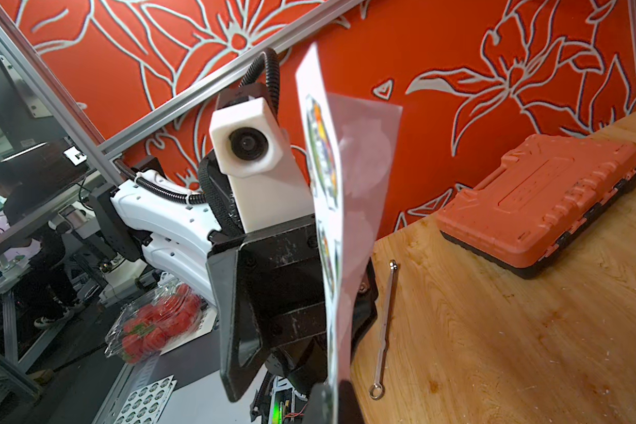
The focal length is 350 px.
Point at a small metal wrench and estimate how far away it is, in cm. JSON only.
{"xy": [377, 391], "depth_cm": 47.0}
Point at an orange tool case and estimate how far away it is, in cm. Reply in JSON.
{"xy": [515, 219], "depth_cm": 52.2}
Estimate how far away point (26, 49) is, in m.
0.612
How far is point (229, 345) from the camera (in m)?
0.150
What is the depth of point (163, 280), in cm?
97.9
